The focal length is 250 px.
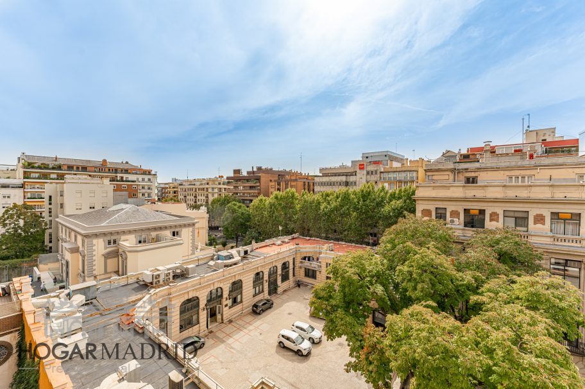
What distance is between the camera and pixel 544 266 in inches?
804

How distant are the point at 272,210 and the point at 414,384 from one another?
46337mm

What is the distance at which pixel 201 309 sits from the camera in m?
24.6

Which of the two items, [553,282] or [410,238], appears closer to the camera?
[553,282]

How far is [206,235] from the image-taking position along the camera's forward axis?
5094 cm

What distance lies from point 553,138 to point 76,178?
90.2 metres

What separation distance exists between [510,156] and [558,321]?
30.9 meters

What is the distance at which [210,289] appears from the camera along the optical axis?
25.5m

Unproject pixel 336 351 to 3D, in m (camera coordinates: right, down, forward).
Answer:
(4.01, 14.32, 23.00)

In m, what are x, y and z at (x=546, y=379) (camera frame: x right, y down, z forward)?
(7.34, 5.34, 7.27)

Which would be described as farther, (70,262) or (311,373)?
(70,262)

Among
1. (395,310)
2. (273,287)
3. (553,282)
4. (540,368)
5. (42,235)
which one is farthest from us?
(42,235)

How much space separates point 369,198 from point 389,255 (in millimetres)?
24177

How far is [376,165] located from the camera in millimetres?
71562

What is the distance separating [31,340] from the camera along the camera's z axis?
40.7ft

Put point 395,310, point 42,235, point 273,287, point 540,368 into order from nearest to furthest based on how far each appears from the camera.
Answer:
1. point 540,368
2. point 395,310
3. point 273,287
4. point 42,235

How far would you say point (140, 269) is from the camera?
2645cm

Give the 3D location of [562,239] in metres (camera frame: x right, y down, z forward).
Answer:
(21.58, 3.61, 20.11)

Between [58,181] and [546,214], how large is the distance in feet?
258

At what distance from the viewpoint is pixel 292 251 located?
3734 cm

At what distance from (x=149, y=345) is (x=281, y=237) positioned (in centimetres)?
3239

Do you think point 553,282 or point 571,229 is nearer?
point 553,282

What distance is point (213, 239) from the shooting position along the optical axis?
61875 mm
